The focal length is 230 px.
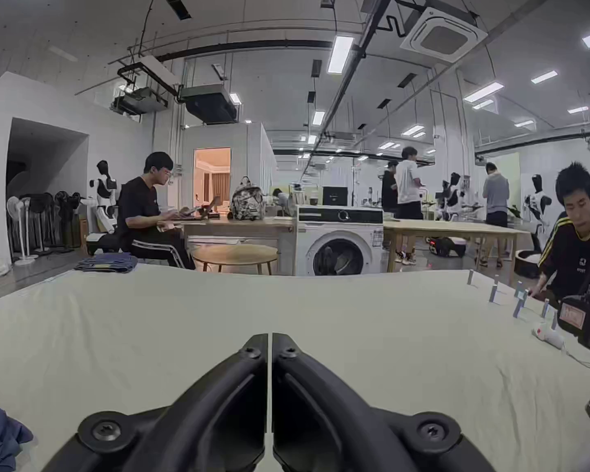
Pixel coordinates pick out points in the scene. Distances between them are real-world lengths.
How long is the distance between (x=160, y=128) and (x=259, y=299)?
20.969 ft

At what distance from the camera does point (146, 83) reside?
3.97 m

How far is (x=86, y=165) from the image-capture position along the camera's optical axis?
323.7cm

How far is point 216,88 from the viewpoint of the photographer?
14.319 ft

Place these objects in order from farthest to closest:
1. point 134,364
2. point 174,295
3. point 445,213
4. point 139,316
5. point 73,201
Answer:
1. point 445,213
2. point 73,201
3. point 174,295
4. point 139,316
5. point 134,364

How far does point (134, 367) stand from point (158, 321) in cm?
19.5

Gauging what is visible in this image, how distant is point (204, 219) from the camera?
1697 mm

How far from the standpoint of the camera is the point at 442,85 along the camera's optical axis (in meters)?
5.04

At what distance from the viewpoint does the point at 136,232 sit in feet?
4.74

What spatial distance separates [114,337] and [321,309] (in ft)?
1.91

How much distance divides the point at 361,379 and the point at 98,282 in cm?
91.4

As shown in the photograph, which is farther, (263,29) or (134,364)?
(263,29)

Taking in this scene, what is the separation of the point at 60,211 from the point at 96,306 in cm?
451.8

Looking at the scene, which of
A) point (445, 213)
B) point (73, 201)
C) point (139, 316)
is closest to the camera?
point (139, 316)

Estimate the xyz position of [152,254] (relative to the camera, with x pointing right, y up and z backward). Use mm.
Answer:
(-1003, -137, -1436)

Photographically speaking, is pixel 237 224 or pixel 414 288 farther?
pixel 237 224

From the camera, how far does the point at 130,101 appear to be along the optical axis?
3994 mm

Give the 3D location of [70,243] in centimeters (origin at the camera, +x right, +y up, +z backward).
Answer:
(-414.5, -17.1, -294.7)

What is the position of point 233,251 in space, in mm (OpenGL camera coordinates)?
(-512, -133, -1889)

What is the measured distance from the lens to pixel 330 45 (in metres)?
3.12

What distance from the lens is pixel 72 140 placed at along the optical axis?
307.5 centimetres

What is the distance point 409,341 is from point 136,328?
678mm

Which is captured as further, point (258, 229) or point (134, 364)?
point (258, 229)
